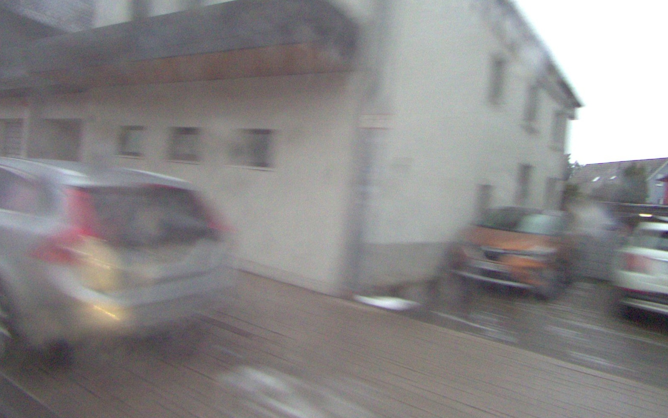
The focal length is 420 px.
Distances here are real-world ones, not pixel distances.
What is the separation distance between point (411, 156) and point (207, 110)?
3.73 metres

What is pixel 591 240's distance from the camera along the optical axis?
35.9 feet

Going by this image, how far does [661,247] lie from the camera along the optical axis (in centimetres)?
620

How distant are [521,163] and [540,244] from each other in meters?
5.36

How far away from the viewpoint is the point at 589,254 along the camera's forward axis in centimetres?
1093

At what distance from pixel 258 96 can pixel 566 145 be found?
13.7m

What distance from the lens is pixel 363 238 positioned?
20.5ft

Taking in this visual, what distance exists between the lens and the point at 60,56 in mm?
7954

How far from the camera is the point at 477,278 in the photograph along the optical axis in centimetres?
743

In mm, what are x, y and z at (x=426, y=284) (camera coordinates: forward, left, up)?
(7800, -1722, -1341)

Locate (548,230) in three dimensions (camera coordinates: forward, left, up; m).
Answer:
(7.09, -3.65, -0.35)

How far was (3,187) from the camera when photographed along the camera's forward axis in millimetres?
3401

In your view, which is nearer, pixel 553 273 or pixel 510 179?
pixel 553 273

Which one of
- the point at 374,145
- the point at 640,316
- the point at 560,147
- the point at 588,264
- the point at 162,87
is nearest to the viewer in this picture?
the point at 374,145

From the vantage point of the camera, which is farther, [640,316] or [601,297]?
[601,297]

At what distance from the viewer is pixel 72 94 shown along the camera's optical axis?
10.7 meters

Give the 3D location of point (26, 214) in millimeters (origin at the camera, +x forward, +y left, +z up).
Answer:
(3083, 2256, -37)

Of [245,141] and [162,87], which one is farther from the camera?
[162,87]

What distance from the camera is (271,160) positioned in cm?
664

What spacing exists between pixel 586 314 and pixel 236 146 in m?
6.42

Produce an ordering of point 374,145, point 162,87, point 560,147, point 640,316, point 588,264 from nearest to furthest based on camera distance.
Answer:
1. point 374,145
2. point 640,316
3. point 162,87
4. point 588,264
5. point 560,147

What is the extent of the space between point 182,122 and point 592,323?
7631 mm

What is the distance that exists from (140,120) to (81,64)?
1.40m
